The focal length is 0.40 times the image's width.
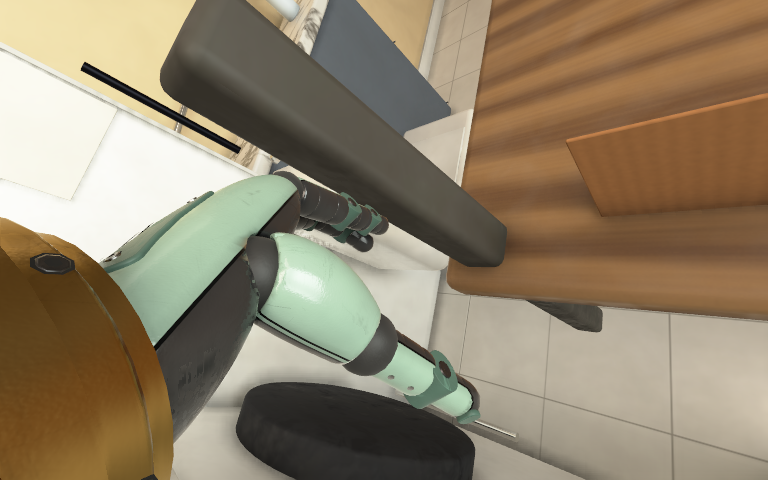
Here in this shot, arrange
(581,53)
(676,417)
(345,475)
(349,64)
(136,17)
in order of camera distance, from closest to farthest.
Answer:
(581,53), (345,475), (676,417), (136,17), (349,64)

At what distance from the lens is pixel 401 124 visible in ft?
4.732

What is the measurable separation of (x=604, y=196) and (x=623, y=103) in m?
0.119

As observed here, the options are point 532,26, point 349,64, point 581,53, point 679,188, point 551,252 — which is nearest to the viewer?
point 679,188

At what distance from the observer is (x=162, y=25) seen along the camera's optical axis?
102.4 cm

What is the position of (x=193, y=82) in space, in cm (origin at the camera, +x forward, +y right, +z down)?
(15.1, -8.8, -7.3)

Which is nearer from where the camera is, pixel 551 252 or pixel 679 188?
pixel 679 188

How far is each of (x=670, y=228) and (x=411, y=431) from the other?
59.0 centimetres

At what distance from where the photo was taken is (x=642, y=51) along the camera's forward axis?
0.318m

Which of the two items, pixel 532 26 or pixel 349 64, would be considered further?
pixel 349 64

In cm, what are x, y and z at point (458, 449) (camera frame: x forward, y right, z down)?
(62.9, 14.4, 40.4)

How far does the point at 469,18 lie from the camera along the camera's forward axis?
1.928m

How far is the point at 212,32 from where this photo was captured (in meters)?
0.144

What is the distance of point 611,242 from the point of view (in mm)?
280

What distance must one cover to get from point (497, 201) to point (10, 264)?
379 millimetres

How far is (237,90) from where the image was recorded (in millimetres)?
154

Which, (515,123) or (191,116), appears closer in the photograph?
(515,123)

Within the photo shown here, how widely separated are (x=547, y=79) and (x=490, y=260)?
0.757ft

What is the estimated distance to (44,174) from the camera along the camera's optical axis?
22.53 inches

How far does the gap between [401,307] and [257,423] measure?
71.5 centimetres

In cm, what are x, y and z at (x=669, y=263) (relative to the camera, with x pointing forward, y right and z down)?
(24.9, 21.8, 1.8)

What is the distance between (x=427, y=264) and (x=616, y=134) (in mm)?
758

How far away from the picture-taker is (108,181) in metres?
0.638
